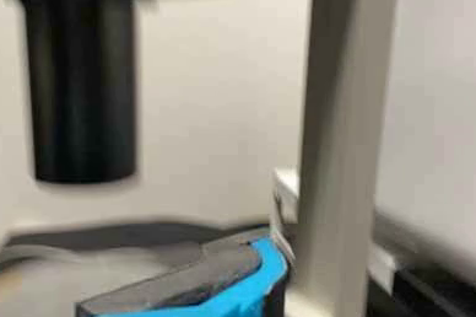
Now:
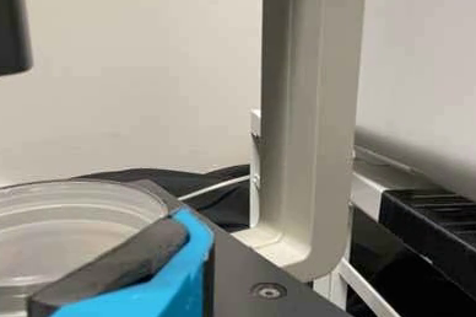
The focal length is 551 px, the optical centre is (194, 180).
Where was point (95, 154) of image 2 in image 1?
[125, 201]
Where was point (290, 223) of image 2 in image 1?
[316, 291]
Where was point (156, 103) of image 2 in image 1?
[186, 158]
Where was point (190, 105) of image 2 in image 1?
[218, 161]
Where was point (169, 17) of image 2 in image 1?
[204, 81]
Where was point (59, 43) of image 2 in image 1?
hidden
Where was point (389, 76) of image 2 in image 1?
[404, 167]
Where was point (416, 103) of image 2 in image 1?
[426, 193]
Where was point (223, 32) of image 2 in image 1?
[253, 97]
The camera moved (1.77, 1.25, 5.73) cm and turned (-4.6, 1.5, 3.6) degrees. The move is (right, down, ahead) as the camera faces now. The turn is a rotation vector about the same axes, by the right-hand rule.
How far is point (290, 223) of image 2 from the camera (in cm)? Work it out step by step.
Match in image 1: (316, 291)
Lens distortion: small
With the camera's turn undone = (316, 291) rotated by (4.6, -1.5, -3.6) degrees = (305, 238)
Parallax in x = 305 - 290 = 15 px
Pixels from centre = 305 - 194 = 111 px
Depth = (focal length * move right - pixels from centre * move ahead) / parallax = (551 * 1.77 - 111 * 5.73) / 15 = (975.27 - 636.03) / 15 = 339.24 / 15 = 22.6 cm
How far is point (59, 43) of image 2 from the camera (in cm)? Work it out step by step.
Match in image 1: hidden, so can't triangulate
Depth ≈ 85.1 cm
